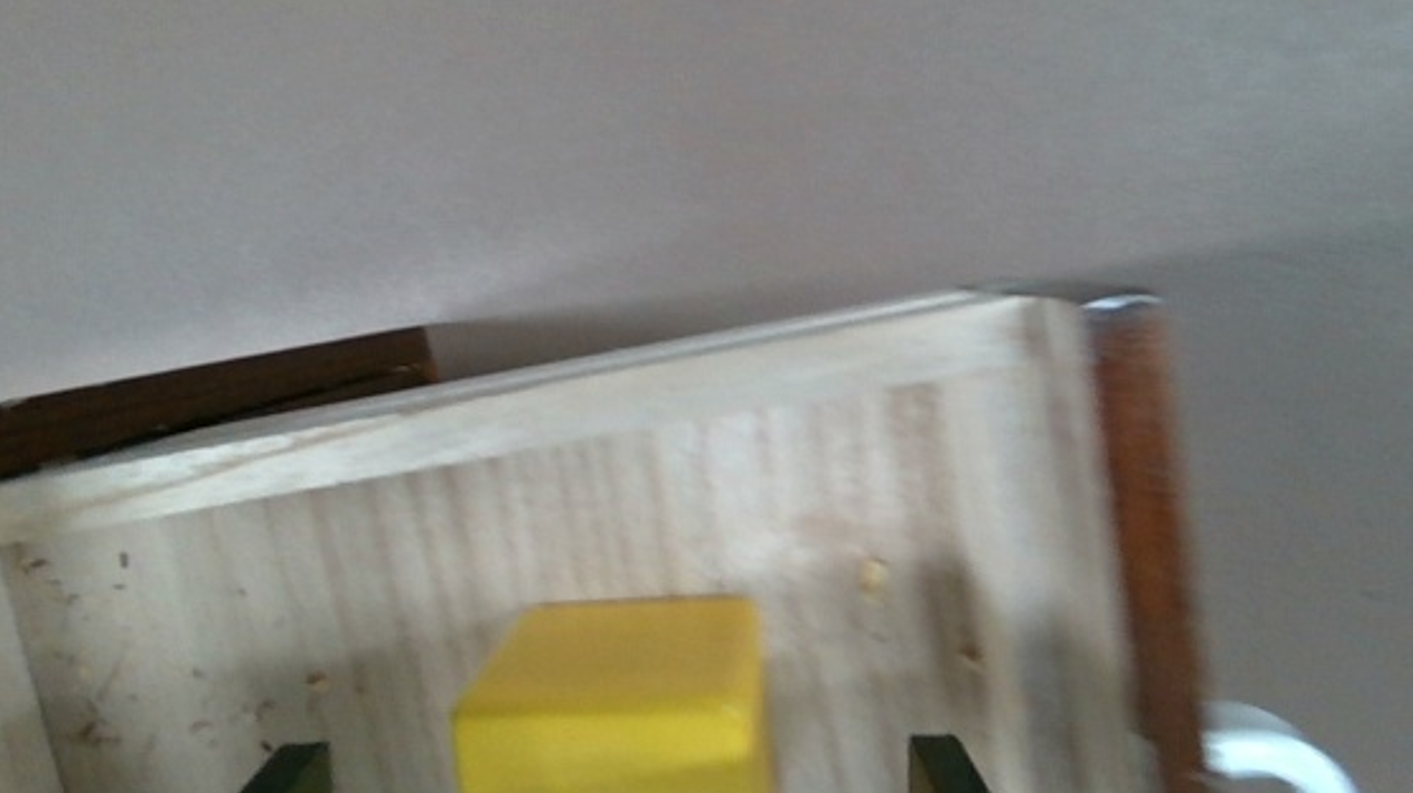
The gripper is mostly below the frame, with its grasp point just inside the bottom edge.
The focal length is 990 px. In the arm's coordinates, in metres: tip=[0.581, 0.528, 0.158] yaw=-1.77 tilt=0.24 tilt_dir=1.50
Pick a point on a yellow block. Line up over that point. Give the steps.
Yellow block: pixel (611, 728)
Where the gripper would land: (622, 758)
Offset right in the picture ≈ -0.001 m
Offset up in the picture ≈ 0.007 m
Picture right, in the arm's axes = (cos(yaw), sin(yaw)) = (cos(-1.77), sin(-1.77)) = (-0.198, -0.980)
Picture up, in the arm's axes = (-sin(yaw), cos(yaw)) = (0.980, -0.198)
Move = offset right * picture right + offset up * picture up = -0.001 * (-0.198, -0.980) + 0.007 * (0.980, -0.198) = (0.007, 0.000) m
Target = tip + move = (0.581, 0.528) + (0.007, 0.000) = (0.588, 0.528) m
Distance to move = sqrt(0.007^2 + 0.000^2) = 0.007 m
Lined up already (within 0.02 m)? 0.007 < 0.02, so yes
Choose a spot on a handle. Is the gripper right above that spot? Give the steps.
Handle: pixel (1249, 740)
Where the gripper would land: (622, 758)
Offset right in the picture ≈ 0.103 m
Offset up in the picture ≈ 0.000 m
Picture right, in the arm's axes = (cos(yaw), sin(yaw)) = (cos(-1.77), sin(-1.77)) = (-0.198, -0.980)
Picture up, in the arm's axes = (-sin(yaw), cos(yaw)) = (0.980, -0.198)
Move = offset right * picture right + offset up * picture up = 0.103 * (-0.198, -0.980) + 0.000 * (0.980, -0.198) = (-0.020, -0.101) m
Target = tip + move = (0.581, 0.528) + (-0.020, -0.101) = (0.561, 0.427) m
Distance to move = sqrt((-0.020)^2 + (-0.101)^2) = 0.103 m
Lined up (within 0.02 m)? 0.103 >= 0.02, so no
